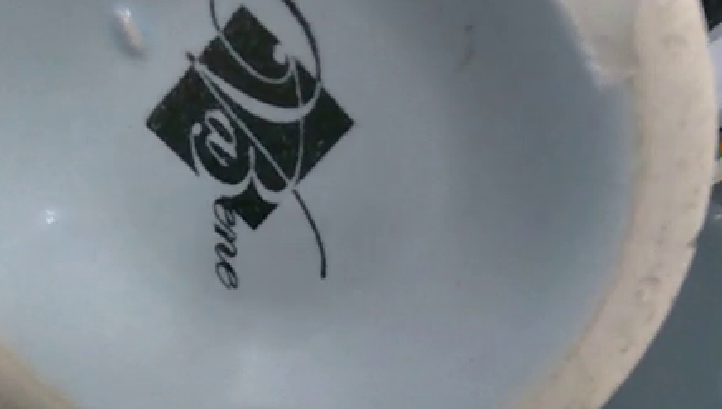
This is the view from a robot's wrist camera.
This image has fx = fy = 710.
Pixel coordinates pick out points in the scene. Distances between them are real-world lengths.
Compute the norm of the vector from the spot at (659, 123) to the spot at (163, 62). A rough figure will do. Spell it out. Six centimetres
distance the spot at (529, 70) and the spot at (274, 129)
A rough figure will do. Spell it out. Three centimetres
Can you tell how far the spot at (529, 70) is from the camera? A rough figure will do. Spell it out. Eight centimetres
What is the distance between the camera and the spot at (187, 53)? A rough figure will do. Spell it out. Nine centimetres
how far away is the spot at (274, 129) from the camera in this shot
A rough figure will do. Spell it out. Nine centimetres
